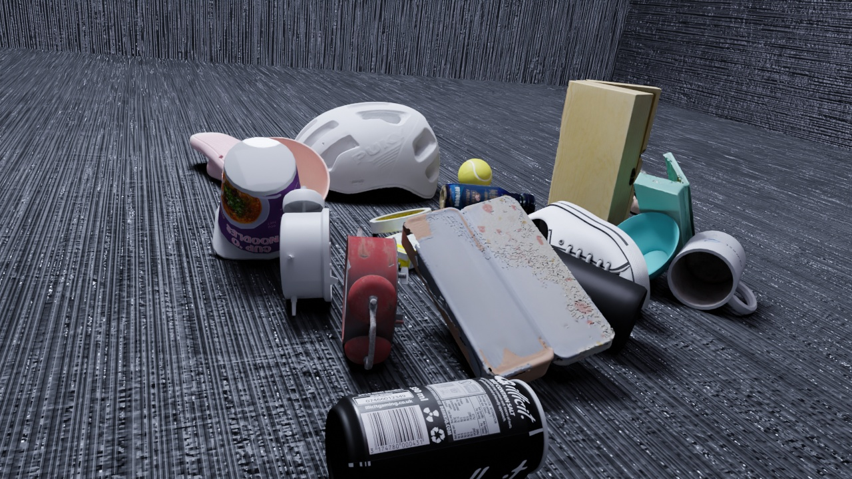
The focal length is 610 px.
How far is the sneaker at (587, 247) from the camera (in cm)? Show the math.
Opposite edges: (531, 213), (650, 293)
Physical size across the line of sight ≈ 19.4 cm
Size in the image = √((650 − 531)² + (293 − 213)²) = 143 px
Depth = focal length × physical size / size in the image = 610 × 19.4 / 143 = 82.8 cm
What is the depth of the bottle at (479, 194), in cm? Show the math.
Opposite edges: (439, 195), (535, 201)
Physical size across the line of sight ≈ 16.2 cm
Size in the image = √((535 − 439)² + (201 − 195)²) = 96 px
Depth = focal length × physical size / size in the image = 610 × 16.2 / 96 = 102.9 cm
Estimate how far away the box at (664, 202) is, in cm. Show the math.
Opposite edges: (640, 171), (684, 245)
Physical size across the line of sight ≈ 12.6 cm
Size in the image = √((684 − 640)² + (245 − 171)²) = 86 px
Depth = focal length × physical size / size in the image = 610 × 12.6 / 86 = 89.4 cm
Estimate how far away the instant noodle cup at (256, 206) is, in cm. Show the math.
Opposite edges: (266, 137), (249, 259)
Physical size across the line of sight ≈ 15.3 cm
Size in the image = √((266 − 249)² + (259 − 137)²) = 123 px
Depth = focal length × physical size / size in the image = 610 × 15.3 / 123 = 75.9 cm
